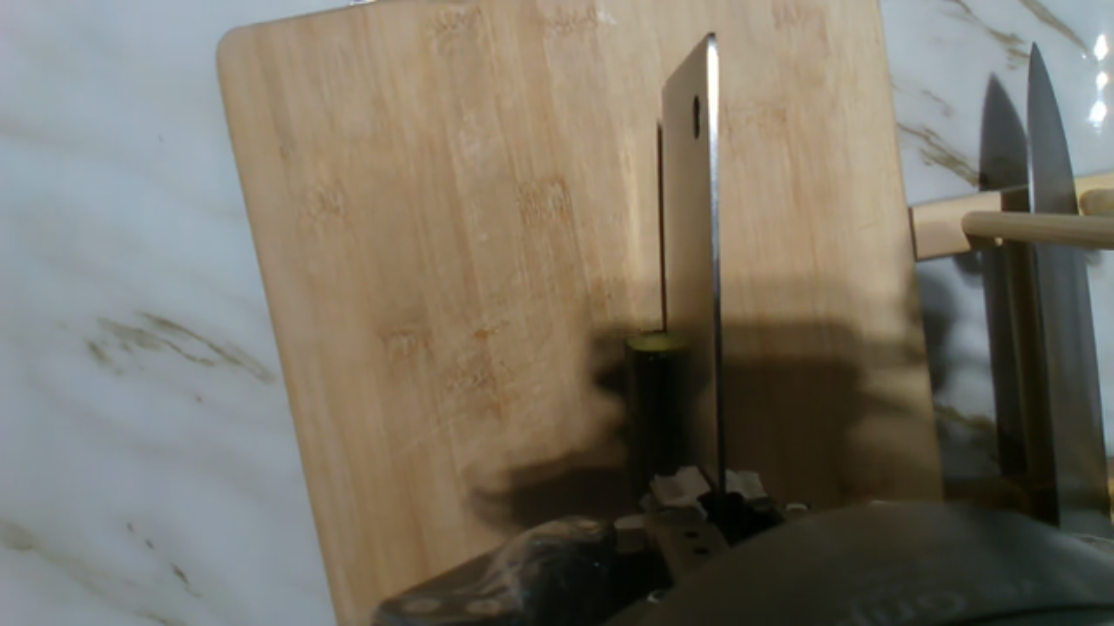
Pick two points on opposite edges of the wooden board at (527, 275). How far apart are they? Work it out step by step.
Real size: about 23.2 cm
Endpoints: (276, 330), (902, 195)
Size in pixels = sqrt((902 - 276)^2 + (330 - 195)^2) = 640 px
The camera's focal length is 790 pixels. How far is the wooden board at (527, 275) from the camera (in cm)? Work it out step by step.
Depth = focal length * real size / size in pixels = 790 * 23.2 / 640 = 28.6 cm
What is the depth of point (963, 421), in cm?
31.1
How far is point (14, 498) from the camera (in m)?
0.319
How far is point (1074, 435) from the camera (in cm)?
27.9
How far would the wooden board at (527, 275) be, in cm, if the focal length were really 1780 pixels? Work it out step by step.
Depth = focal length * real size / size in pixels = 1780 * 23.2 / 640 = 64.5 cm
